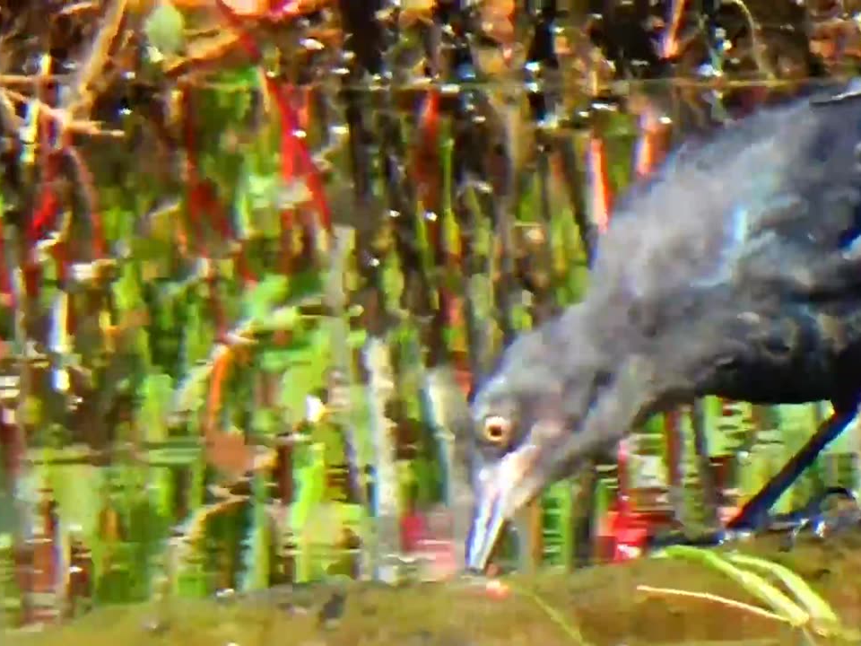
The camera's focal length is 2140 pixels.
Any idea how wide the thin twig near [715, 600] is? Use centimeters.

about 0.2 cm

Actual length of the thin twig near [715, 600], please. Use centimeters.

about 3.8 cm

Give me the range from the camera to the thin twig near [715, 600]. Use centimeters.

about 51.3 cm

